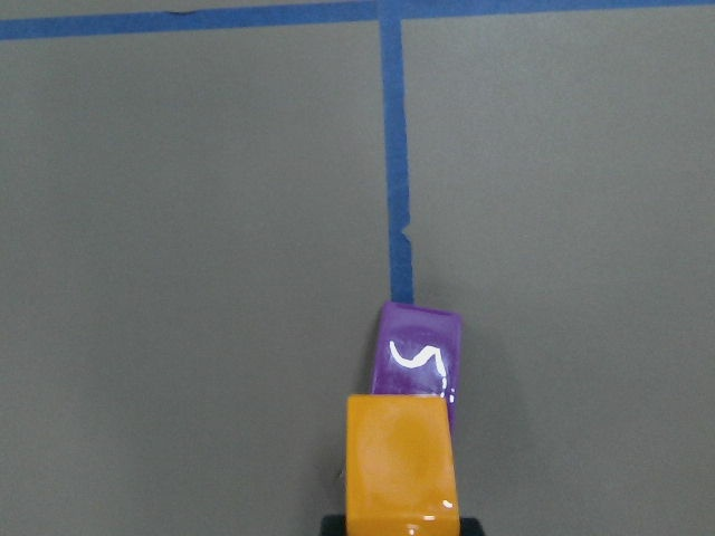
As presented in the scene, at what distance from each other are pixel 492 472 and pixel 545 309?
0.234 ft

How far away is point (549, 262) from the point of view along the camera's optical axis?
0.222 m

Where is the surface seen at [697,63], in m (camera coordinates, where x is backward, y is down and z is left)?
(-0.230, -0.091, -0.152)

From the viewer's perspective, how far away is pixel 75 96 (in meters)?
0.235

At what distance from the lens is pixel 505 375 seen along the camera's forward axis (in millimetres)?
216

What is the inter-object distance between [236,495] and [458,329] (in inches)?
4.49

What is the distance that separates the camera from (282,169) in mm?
229

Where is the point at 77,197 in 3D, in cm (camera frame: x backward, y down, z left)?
(-22.9, -3.1, 12.5)

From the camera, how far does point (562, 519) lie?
20.9 centimetres

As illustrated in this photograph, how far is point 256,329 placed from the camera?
8.69 inches

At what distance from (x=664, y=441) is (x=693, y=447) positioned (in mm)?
12

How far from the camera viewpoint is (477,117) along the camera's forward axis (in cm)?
23.0

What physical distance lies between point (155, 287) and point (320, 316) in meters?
0.072

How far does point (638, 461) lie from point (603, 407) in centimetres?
2.6

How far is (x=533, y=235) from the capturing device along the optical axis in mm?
223

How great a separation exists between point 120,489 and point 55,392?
5.0 cm

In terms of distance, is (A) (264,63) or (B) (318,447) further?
(A) (264,63)

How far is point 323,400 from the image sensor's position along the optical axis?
0.711 ft

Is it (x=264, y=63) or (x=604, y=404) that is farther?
(x=264, y=63)

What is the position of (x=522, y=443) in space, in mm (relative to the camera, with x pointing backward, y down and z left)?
(-213, 73, -67)

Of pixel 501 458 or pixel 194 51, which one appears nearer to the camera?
pixel 501 458
